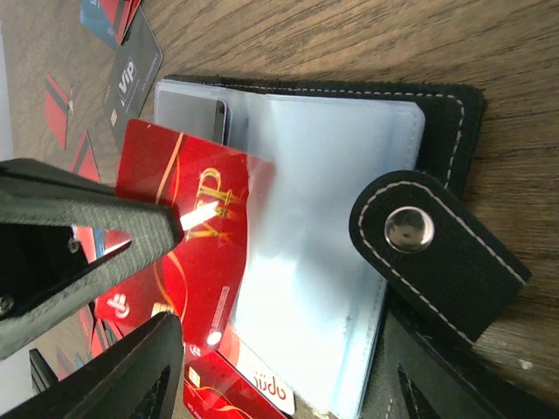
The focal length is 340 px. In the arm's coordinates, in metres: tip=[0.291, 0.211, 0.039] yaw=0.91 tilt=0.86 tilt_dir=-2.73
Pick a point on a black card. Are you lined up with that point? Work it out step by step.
Black card: pixel (138, 57)
Where the gripper would land, going straight down: (317, 318)
Gap right in the image ~ -0.146 m
Gap up in the image ~ 0.119 m
Image right, in the arm's axes = (cos(yaw), sin(yaw)) = (cos(0.91), sin(0.91)) = (0.614, 0.790)
Image up, in the arm's axes = (-sin(yaw), cos(yaw)) = (-0.790, 0.614)
Move = gap right * image right + gap up * image up = -0.146 * (0.614, 0.790) + 0.119 * (-0.790, 0.614) = (-0.184, -0.042) m
Target = tip + move = (0.291, 0.211) + (-0.184, -0.042) = (0.107, 0.169) m
Distance to move = sqrt((-0.184)**2 + (-0.042)**2) = 0.189 m
Lined up (within 0.02 m)? 0.189 >= 0.02, so no
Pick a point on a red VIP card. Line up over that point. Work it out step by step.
Red VIP card: pixel (55, 96)
Where the gripper would land, going straight down: (317, 318)
Gap right in the image ~ -0.352 m
Gap up in the image ~ 0.134 m
Image right, in the arm's axes = (cos(yaw), sin(yaw)) = (cos(0.91), sin(0.91)) = (0.614, 0.790)
Image up, in the arm's axes = (-sin(yaw), cos(yaw)) = (-0.790, 0.614)
Move = gap right * image right + gap up * image up = -0.352 * (0.614, 0.790) + 0.134 * (-0.790, 0.614) = (-0.322, -0.196) m
Target = tip + move = (0.291, 0.211) + (-0.322, -0.196) = (-0.031, 0.015) m
Distance to move = sqrt((-0.322)**2 + (-0.196)**2) = 0.377 m
Lined up to begin with (within 0.02 m)? 0.377 >= 0.02, so no
